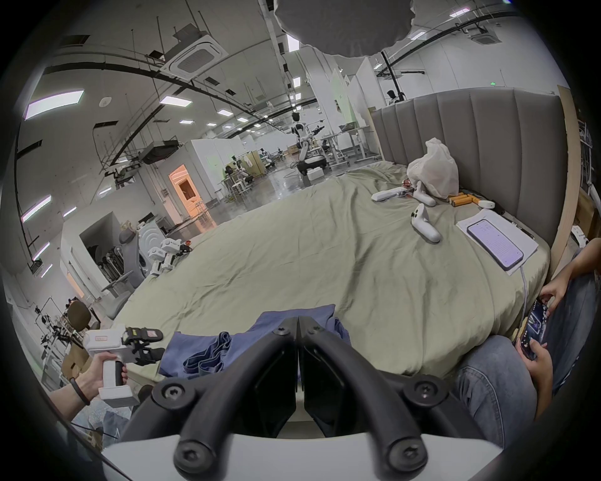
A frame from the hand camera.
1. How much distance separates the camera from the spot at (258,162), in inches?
243.4
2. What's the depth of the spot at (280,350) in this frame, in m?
0.072
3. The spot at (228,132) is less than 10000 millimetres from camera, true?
yep
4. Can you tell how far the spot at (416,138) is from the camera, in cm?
60.3
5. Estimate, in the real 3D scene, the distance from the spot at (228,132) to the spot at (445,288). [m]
7.972
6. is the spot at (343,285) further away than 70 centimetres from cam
nope
